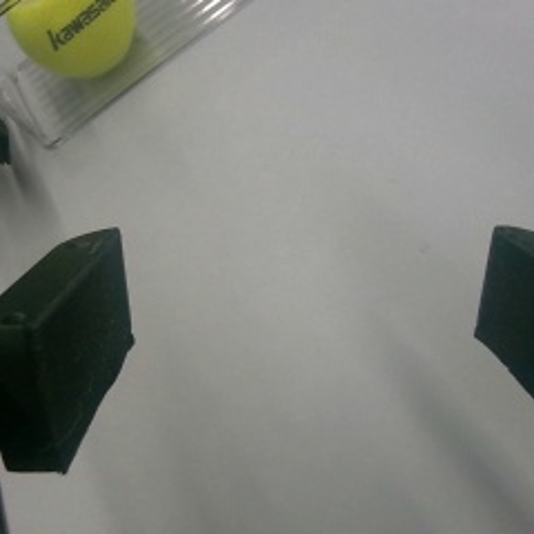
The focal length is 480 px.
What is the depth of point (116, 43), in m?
0.26
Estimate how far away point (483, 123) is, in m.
0.20
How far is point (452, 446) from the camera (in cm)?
15.1
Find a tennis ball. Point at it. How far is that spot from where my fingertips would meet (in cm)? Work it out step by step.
Where the fingertips would meet: at (308, 303), depth ≈ 11.2 cm
Tennis ball: at (72, 34), depth ≈ 24.4 cm
Forward = object depth − fingertip depth = 24.4 − 11.2 = 13.2 cm
Right of the fingertips ≈ -10.9 cm
Down from the fingertips ≈ -12.7 cm
Distance = √(forward² + right² + down²) = √(13.2² + (-10.9)² + (-12.7)²) = 21.3 cm
